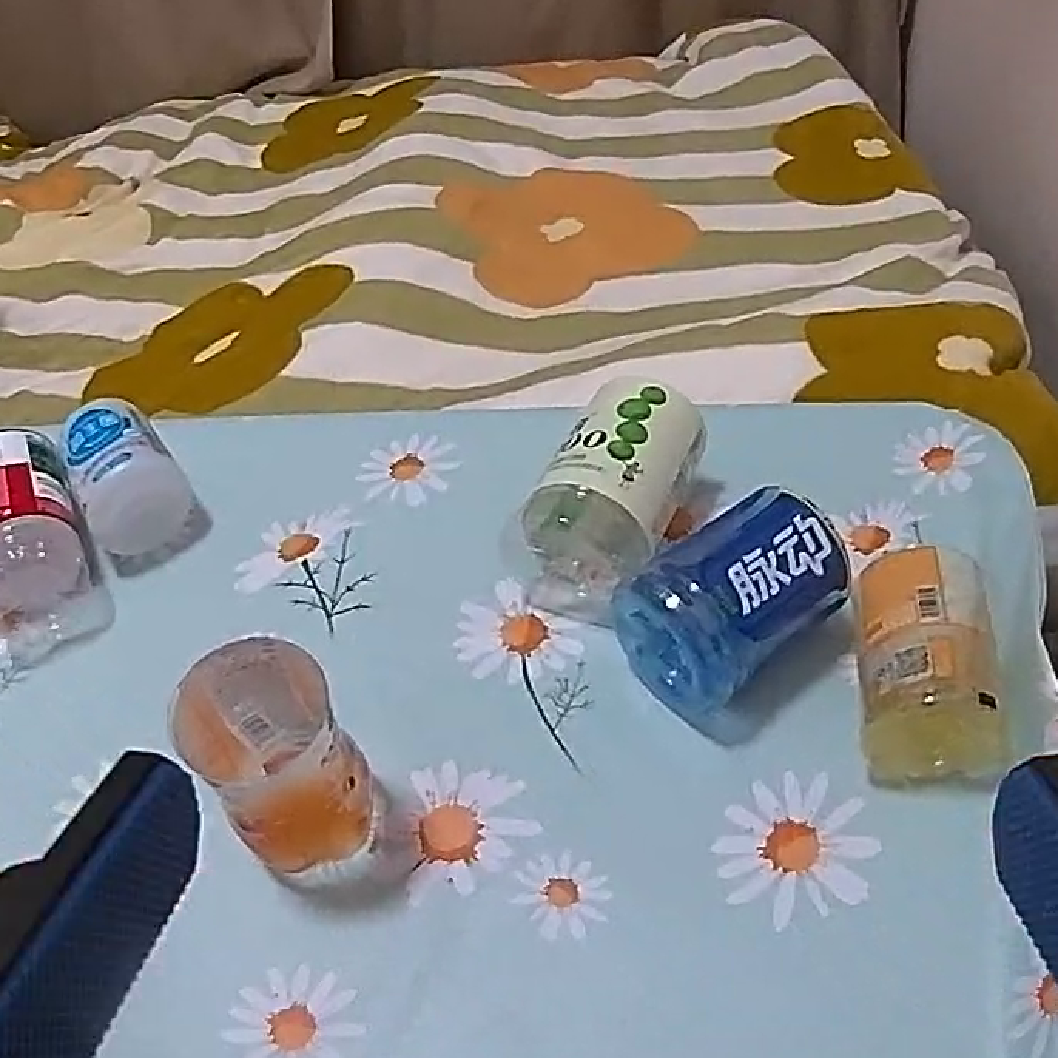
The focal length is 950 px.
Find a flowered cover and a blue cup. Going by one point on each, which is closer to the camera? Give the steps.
Flowered cover: pixel (650, 944), depth ≈ 32.3 cm
Blue cup: pixel (710, 611), depth ≈ 36.4 cm
Depths: 32.3 < 36.4
Closer: flowered cover
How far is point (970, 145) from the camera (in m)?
1.260
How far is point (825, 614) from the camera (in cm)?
39.7
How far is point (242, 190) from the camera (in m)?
1.217
